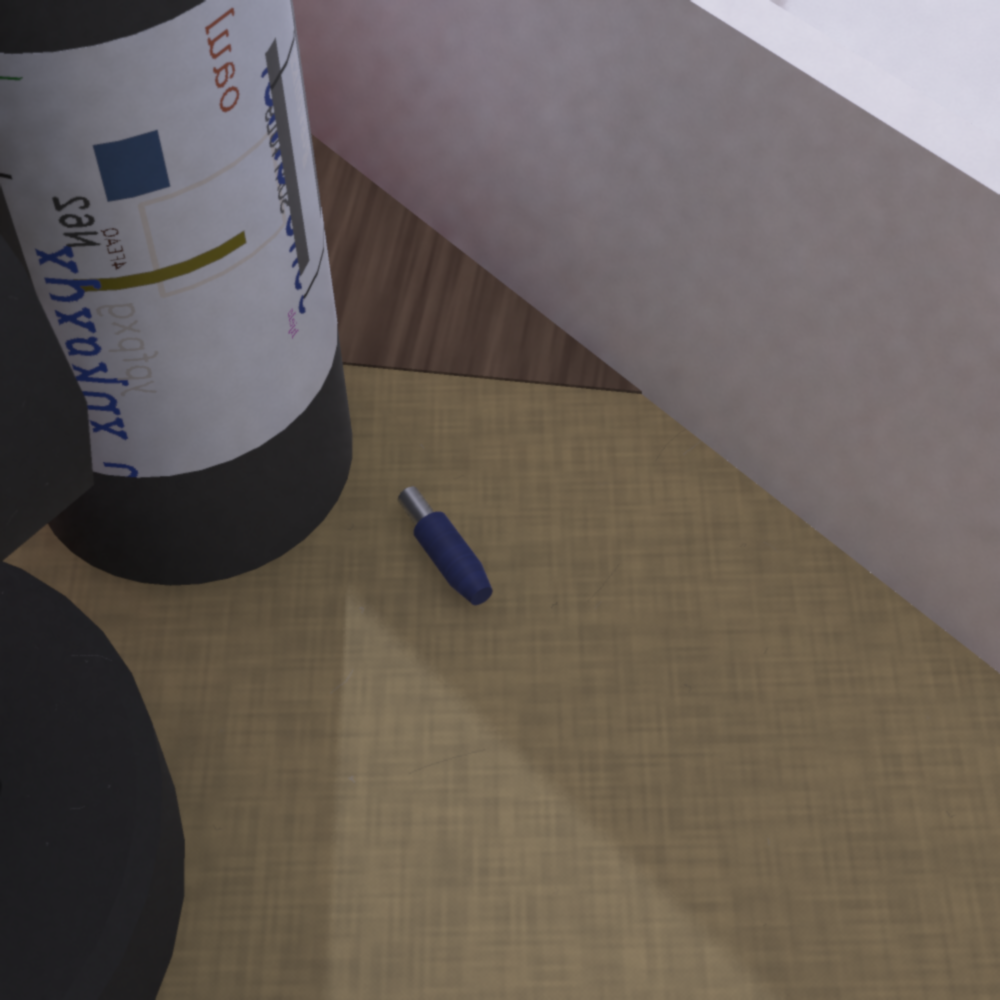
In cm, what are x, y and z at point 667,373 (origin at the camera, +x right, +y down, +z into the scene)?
(4.0, -3.0, 42.6)

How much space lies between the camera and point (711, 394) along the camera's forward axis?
1.366 feet

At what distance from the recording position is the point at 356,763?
381 millimetres

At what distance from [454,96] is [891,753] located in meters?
0.183

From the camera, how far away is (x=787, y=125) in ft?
1.120

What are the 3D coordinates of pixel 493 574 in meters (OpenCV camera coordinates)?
(-0.001, 0.017, 0.410)

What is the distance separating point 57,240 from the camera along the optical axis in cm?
32.2

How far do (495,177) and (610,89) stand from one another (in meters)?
0.063

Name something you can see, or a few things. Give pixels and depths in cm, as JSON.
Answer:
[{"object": "plug", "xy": [446, 548], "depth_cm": 40.4}]

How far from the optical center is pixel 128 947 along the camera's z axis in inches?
12.80

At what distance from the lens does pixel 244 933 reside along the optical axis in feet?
1.176

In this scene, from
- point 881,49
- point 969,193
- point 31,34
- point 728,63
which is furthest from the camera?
point 881,49

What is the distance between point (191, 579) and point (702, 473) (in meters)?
0.121

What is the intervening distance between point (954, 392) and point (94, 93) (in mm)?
169

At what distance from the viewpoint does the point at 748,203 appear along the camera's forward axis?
36.5 cm

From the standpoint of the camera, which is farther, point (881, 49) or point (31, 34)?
point (881, 49)

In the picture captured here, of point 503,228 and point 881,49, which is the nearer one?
point 503,228

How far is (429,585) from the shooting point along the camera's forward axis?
408 mm
